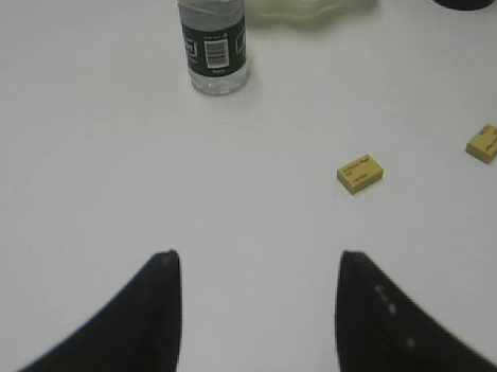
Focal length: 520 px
**Determine the length of the eraser seen at x=365, y=171. Use centimeters. Number only.**
3.4

**How wide is the eraser seen at x=365, y=171, for grasping purposes (centimeters)? Number only.**
2.3

**If I'm looking through this camera, how far away is the eraser seen at x=365, y=171 (centimeters)? Number only.**
42.6

